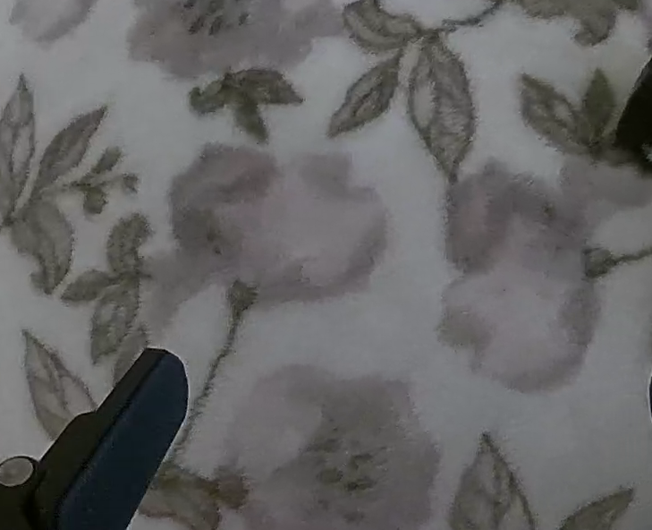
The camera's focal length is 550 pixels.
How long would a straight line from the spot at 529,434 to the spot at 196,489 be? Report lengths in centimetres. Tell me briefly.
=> About 9.7 cm, straight-line.
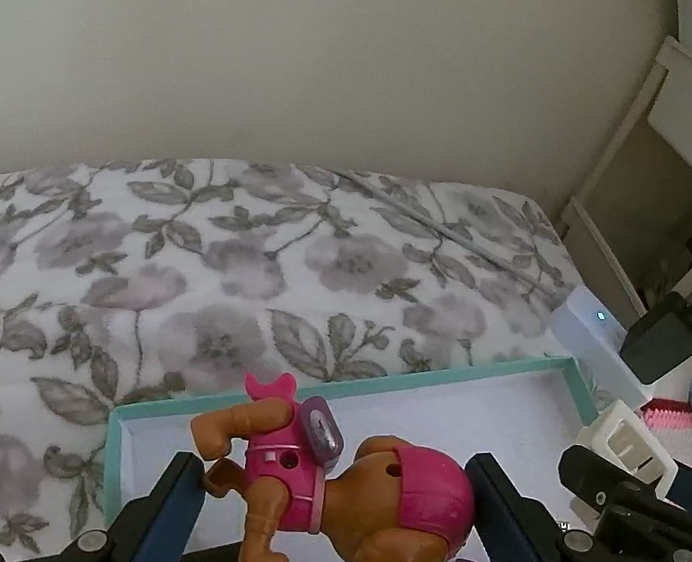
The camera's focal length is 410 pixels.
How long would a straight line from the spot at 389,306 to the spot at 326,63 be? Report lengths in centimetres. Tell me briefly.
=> About 23.5 cm, straight-line.
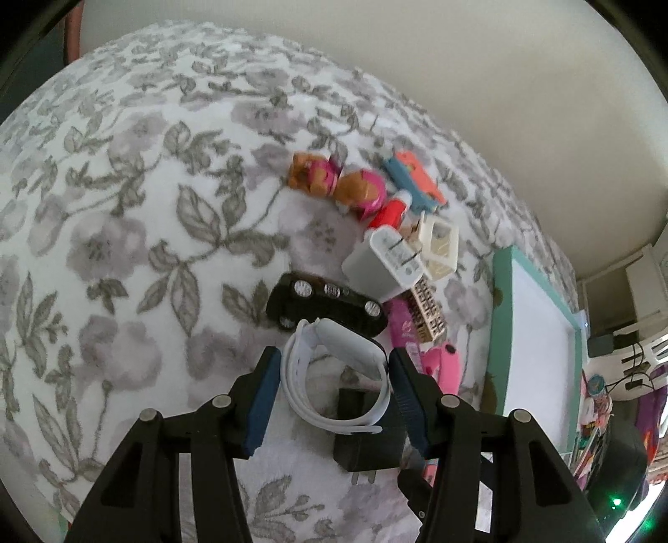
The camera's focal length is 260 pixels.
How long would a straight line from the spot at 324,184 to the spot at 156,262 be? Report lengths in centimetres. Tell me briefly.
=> About 12.6 cm, straight-line.
